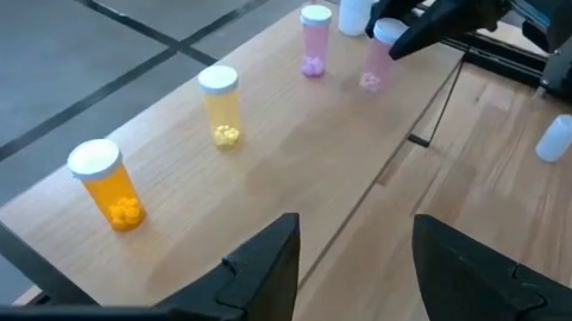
Seen from the camera, in which direction would pushing the pink bottle near (316, 13) sideways never bring it nearer to the yellow bottle near (94, 162): right or left?
right
Which direction, right or left, should a viewer glance to move from the yellow bottle near (94, 162) over to the pink bottle near (316, 13) in this picture?
right
Were both items moved onto the same ray from the camera without changing their distances, which would be the occluded one, the yellow bottle near (94, 162) or the pink bottle near (316, 13)?
the pink bottle
